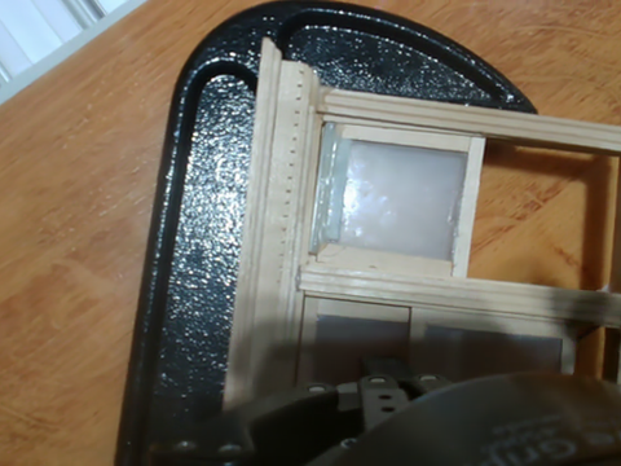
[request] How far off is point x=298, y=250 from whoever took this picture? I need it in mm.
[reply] 209 mm
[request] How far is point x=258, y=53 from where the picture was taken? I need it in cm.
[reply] 22.5 cm
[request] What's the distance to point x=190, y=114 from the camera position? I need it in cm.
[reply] 22.1 cm
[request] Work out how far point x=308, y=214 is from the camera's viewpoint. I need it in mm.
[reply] 213 mm
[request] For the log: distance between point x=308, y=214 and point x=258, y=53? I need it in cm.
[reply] 6.6 cm
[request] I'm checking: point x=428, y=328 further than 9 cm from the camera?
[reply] Yes
